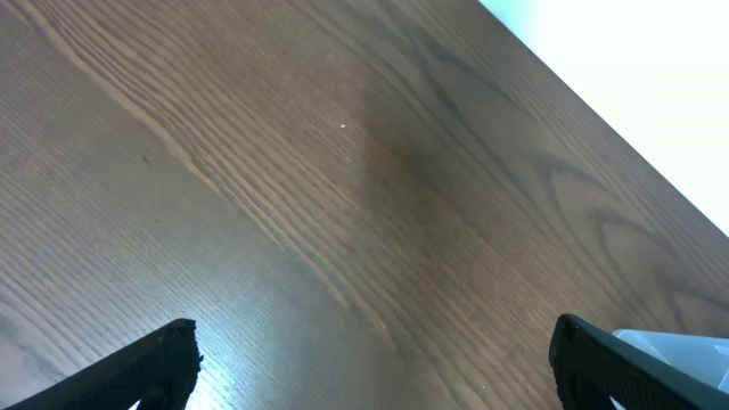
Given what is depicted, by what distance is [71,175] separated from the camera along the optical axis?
1.051ft

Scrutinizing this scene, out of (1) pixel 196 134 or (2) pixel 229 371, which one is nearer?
(2) pixel 229 371

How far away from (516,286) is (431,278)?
9.5 centimetres

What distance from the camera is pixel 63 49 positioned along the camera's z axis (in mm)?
335

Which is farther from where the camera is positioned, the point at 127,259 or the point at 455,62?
the point at 455,62

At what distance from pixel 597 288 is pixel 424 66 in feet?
1.022

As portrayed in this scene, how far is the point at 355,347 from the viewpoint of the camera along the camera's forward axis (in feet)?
1.136

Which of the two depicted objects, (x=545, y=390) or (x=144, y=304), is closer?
(x=144, y=304)

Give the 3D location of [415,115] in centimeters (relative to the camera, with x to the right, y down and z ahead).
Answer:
(5.2, -9.6, 39.4)

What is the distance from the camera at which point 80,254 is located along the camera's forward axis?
31.3 cm

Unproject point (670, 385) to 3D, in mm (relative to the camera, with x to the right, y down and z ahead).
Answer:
(50, 30, 60)

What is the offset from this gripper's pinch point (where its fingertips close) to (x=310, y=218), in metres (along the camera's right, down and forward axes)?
(-0.053, -0.022, 0.261)

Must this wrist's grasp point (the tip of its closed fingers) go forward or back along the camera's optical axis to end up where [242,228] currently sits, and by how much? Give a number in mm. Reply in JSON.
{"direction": "forward", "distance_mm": 247}

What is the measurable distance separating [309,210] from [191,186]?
0.359ft

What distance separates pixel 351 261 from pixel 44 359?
0.263 metres

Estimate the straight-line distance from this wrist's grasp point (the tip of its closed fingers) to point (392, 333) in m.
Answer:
0.276

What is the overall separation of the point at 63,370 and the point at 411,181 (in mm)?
345

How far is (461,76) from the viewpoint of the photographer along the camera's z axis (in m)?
0.413

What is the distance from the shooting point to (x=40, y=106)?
1.063ft

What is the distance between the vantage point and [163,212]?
331mm

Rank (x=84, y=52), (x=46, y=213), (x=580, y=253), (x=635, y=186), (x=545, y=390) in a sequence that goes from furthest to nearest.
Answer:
(x=635, y=186) > (x=580, y=253) > (x=545, y=390) > (x=84, y=52) > (x=46, y=213)

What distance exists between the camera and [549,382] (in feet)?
1.245

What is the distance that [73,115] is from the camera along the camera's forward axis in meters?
0.328

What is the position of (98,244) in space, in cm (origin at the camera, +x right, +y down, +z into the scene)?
(-23.2, 3.3, 31.6)

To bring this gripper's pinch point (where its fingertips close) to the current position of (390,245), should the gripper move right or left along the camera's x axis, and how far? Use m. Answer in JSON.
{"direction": "right", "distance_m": 0.024}

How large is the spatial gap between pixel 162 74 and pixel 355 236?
24.1 cm

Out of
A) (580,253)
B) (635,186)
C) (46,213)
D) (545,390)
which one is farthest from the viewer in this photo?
(635,186)
